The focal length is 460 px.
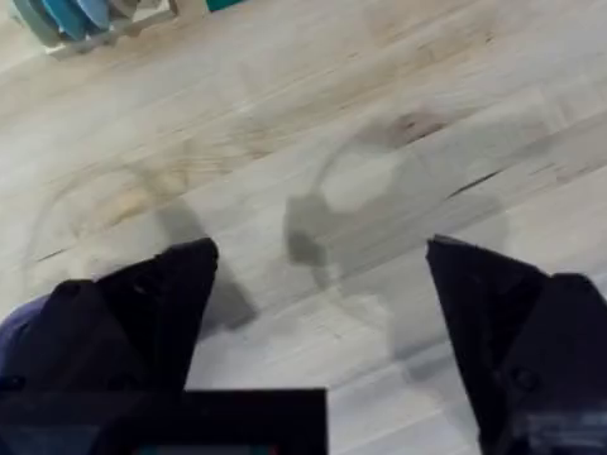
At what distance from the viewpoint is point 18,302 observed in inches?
18.06

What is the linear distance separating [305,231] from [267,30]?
192 millimetres

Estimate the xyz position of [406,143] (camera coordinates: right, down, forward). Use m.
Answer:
(0.095, -0.077, 0.421)

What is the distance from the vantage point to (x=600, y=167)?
40.4 centimetres

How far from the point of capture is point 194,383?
1.457 feet

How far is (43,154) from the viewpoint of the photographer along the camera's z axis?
1.495 ft

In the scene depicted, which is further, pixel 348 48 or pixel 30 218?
pixel 30 218

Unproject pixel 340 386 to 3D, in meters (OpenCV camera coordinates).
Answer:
(0.035, 0.147, 0.429)

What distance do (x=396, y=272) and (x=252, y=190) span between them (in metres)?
0.154

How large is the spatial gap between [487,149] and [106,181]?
1.174 ft

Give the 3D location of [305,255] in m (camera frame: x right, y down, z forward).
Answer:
(0.002, 0.026, 0.431)

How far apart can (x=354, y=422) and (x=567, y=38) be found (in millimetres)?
400

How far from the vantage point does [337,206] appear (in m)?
0.428

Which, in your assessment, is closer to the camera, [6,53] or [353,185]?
[353,185]

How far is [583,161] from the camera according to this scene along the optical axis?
15.97 inches

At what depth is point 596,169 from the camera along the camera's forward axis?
0.405m

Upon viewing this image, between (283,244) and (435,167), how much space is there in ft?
0.514

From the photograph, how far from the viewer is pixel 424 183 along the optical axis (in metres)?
0.420

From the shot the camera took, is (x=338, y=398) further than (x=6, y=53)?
No

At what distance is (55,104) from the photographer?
454 millimetres

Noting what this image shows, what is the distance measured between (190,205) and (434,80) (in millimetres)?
255
